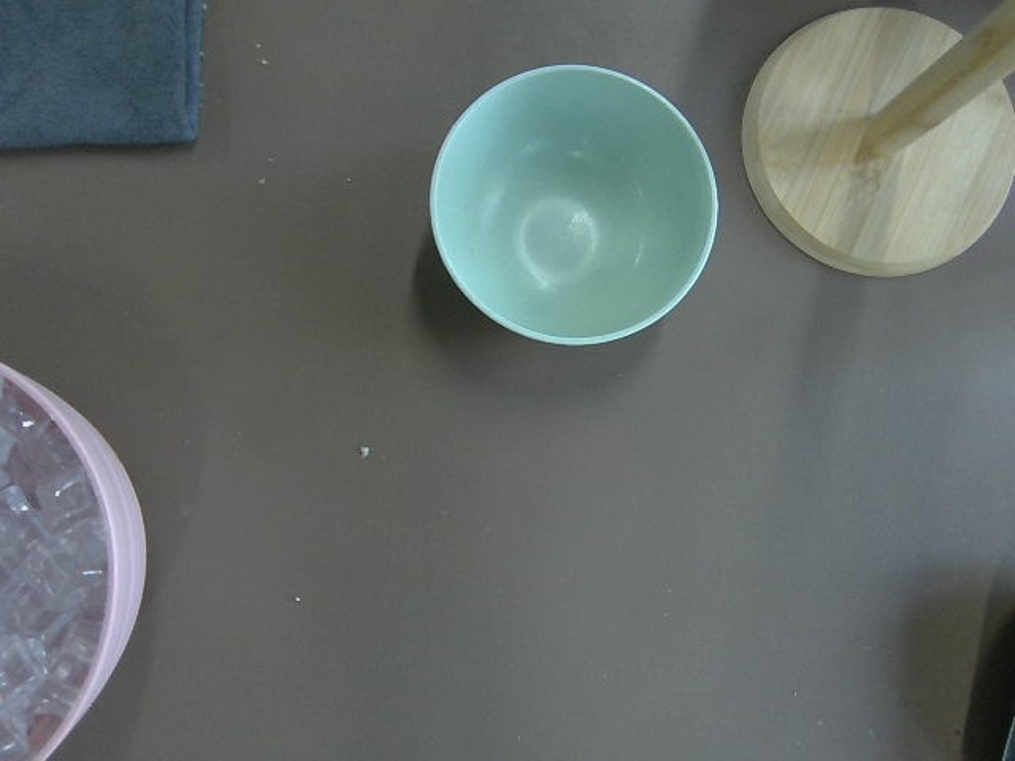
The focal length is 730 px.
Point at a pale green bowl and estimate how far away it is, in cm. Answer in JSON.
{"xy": [576, 205], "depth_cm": 38.8}
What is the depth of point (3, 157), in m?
0.397
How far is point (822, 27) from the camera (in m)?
0.401
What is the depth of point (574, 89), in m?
0.354
